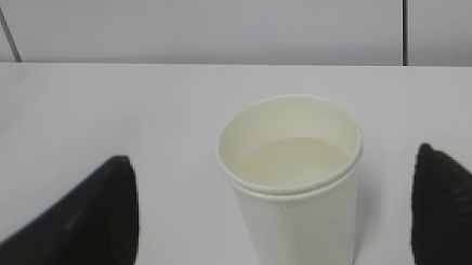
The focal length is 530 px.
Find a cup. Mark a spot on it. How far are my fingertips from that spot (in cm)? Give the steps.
Where the fingertips would meet: at (274, 185), depth ≈ 12.1 cm
Cup: at (290, 150), depth ≈ 29.6 cm
Ahead = object depth - fingertip depth = 29.6 - 12.1 = 17.5 cm
Right of the fingertips ≈ 0.7 cm
Down from the fingertips ≈ 1.7 cm
Distance = √(ahead² + right² + down²) = √(17.5² + 0.7² + 1.7²) = 17.6 cm
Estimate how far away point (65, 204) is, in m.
0.094
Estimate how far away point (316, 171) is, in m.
0.283
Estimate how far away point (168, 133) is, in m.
0.432
